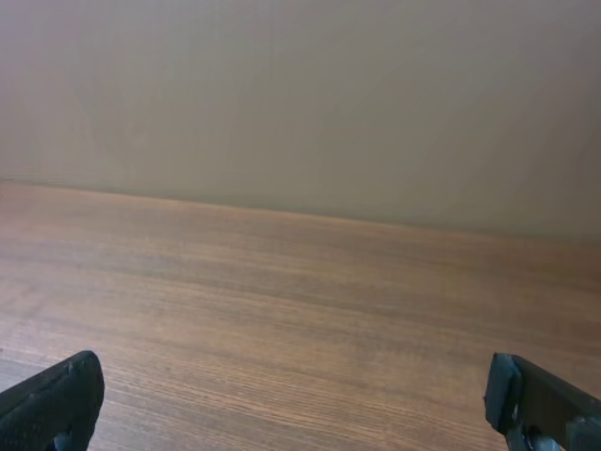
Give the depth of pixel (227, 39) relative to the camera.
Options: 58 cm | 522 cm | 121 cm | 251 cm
58 cm
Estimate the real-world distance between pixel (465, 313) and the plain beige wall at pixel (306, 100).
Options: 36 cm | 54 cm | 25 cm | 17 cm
36 cm
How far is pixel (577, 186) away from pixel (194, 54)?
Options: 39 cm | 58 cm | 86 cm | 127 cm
58 cm
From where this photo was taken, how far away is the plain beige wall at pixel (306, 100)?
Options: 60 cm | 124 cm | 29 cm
60 cm
